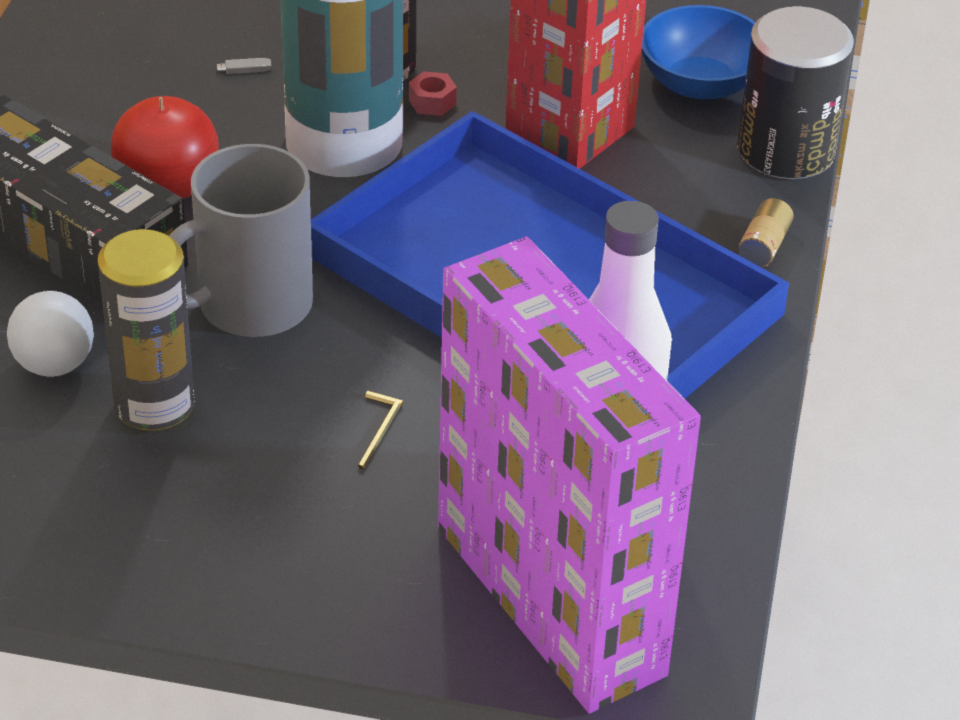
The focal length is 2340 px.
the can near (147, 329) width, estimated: 0.05 m
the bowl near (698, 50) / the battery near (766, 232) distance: 0.25 m
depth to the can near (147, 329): 1.47 m
